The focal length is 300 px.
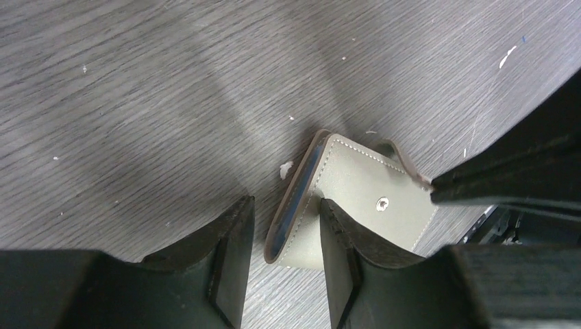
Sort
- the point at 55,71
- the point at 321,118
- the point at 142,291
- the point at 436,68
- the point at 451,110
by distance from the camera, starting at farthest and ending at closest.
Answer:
the point at 451,110 → the point at 436,68 → the point at 321,118 → the point at 55,71 → the point at 142,291

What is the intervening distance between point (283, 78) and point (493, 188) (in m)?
0.101

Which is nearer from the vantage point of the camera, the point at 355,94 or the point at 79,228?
the point at 79,228

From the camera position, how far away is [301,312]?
19.6cm

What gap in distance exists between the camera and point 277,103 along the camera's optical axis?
145 millimetres

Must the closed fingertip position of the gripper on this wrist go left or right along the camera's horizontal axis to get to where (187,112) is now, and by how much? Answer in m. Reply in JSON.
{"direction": "left", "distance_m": 0.041}

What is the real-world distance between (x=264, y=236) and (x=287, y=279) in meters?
0.037

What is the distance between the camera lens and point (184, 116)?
123 millimetres

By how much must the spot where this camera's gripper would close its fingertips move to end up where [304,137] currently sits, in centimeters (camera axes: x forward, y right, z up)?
(1.0, 1.0, 3.3)

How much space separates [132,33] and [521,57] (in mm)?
316

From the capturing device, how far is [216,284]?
0.072 metres

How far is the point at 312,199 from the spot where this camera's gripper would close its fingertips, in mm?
14

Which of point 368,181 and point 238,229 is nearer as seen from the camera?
point 238,229

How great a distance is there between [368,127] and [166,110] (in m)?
0.118

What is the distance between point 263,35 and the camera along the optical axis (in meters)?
0.132

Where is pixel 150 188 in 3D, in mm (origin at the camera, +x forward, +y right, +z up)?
(123, -59, -9)

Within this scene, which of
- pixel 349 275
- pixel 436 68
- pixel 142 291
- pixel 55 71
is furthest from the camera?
pixel 436 68

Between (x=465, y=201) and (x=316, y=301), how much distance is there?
121 millimetres

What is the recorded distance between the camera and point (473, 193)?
12.4 centimetres

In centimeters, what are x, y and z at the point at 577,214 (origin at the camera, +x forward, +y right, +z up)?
(12.2, 12.0, -2.0)

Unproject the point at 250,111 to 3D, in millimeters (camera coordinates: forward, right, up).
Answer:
(138, -19, 26)

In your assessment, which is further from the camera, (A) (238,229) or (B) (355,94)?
(B) (355,94)

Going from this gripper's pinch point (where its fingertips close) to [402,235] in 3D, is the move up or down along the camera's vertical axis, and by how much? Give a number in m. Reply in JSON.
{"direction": "down", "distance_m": 0.027}

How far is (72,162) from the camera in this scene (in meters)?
0.106

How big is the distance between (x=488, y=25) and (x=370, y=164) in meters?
0.165

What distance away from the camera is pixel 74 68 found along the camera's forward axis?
0.100 meters

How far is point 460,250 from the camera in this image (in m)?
0.034
